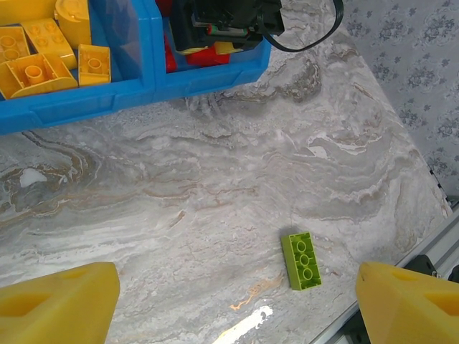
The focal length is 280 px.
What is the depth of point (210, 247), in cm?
31.7
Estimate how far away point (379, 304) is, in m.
0.080
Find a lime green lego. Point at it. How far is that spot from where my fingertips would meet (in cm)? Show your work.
Where the fingertips would meet: at (236, 278), depth ≈ 9.3 cm
Lime green lego: at (297, 245), depth ≈ 33.6 cm
Forward = object depth - fingertip depth = 33.6 - 9.3 = 24.3 cm
Right of the fingertips ≈ 7.6 cm
Down from the fingertips ≈ 5.2 cm
Distance = √(forward² + right² + down²) = √(24.3² + 7.6² + 5.2²) = 26.0 cm
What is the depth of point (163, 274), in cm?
28.9
